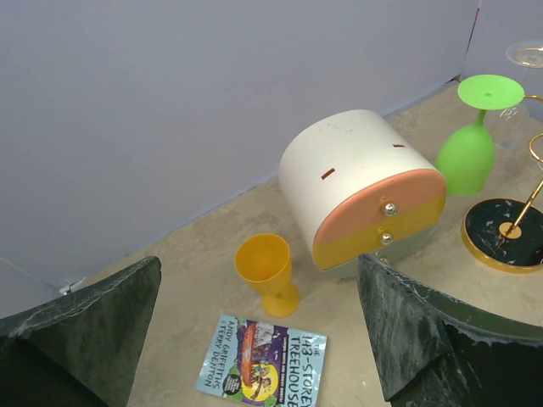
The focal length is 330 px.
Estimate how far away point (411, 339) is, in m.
0.091
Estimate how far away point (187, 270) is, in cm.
70.5
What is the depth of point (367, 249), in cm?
53.6
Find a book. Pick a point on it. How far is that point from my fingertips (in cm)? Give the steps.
Where the fingertips would meet: at (257, 261), depth: about 14.8 cm
Book: at (259, 364), depth: about 54.4 cm
Ahead = object depth - fingertip depth = 54.4 - 14.8 = 39.6 cm
Right of the fingertips: about -1.9 cm
Down from the fingertips: about 23.7 cm
Straight-line distance = sqrt(ahead^2 + right^2 + down^2) = sqrt(39.6^2 + (-1.9)^2 + 23.7^2) = 46.2 cm
